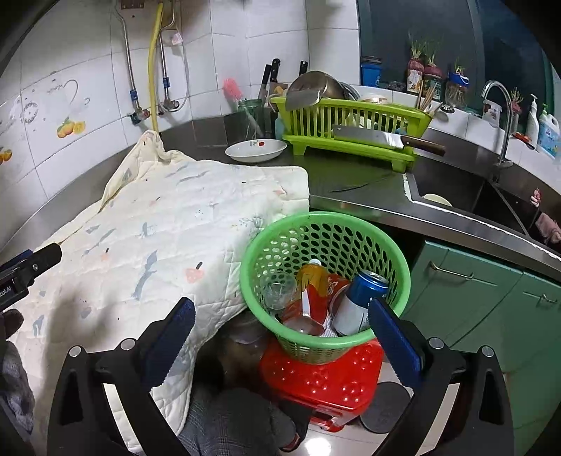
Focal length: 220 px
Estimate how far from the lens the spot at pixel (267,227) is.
Approximately 0.39 m.
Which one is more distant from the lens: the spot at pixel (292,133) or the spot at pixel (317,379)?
The spot at pixel (292,133) is further away.
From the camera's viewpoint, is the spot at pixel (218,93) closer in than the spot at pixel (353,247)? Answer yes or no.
No
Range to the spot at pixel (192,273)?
Close to 0.27 m.
